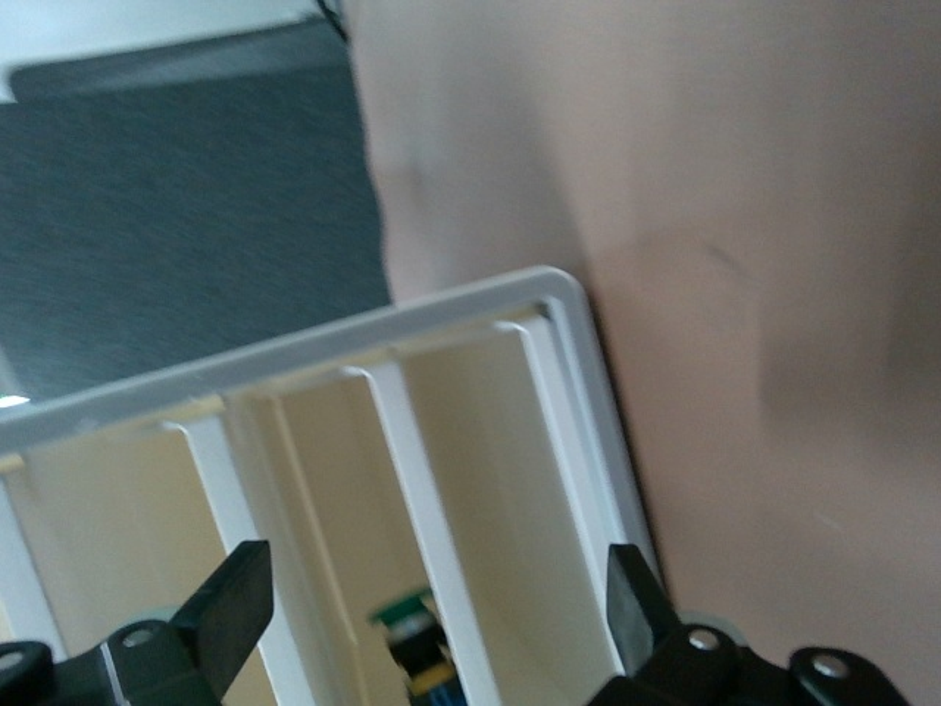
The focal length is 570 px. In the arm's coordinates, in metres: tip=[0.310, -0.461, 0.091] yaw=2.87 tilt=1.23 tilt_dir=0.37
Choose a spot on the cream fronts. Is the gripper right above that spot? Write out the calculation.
Cream fronts: pixel (500, 486)
Where the gripper would land: (711, 459)
Error right in the picture ~ -0.068 m
Error up in the picture ~ -0.067 m
Picture right, in the arm's axes = (cos(yaw), sin(yaw)) = (cos(2.87), sin(2.87)) = (-0.963, 0.268)
Picture up, in the arm's axes = (-sin(yaw), cos(yaw)) = (-0.268, -0.963)
Move = error right * picture right + error up * picture up = -0.068 * (-0.963, 0.268) + (-0.067) * (-0.268, -0.963) = (0.083, 0.046) m
Target = tip + move = (0.310, -0.461) + (0.083, 0.046) = (0.393, -0.415) m
Distance to move = sqrt(0.083**2 + 0.046**2) = 0.095 m
Lined up (within 0.02 m)? 0.095 >= 0.02, so no
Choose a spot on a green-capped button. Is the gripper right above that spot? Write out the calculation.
Green-capped button: pixel (412, 655)
Where the gripper would land: (711, 459)
Error right in the picture ~ -0.048 m
Error up in the picture ~ -0.151 m
Picture right, in the arm's axes = (cos(yaw), sin(yaw)) = (cos(2.87), sin(2.87)) = (-0.963, 0.268)
Picture up, in the arm's axes = (-sin(yaw), cos(yaw)) = (-0.268, -0.963)
Move = error right * picture right + error up * picture up = -0.048 * (-0.963, 0.268) + (-0.151) * (-0.268, -0.963) = (0.087, 0.133) m
Target = tip + move = (0.310, -0.461) + (0.087, 0.133) = (0.397, -0.328) m
Distance to move = sqrt(0.087**2 + 0.133**2) = 0.159 m
Lined up (within 0.02 m)? 0.159 >= 0.02, so no
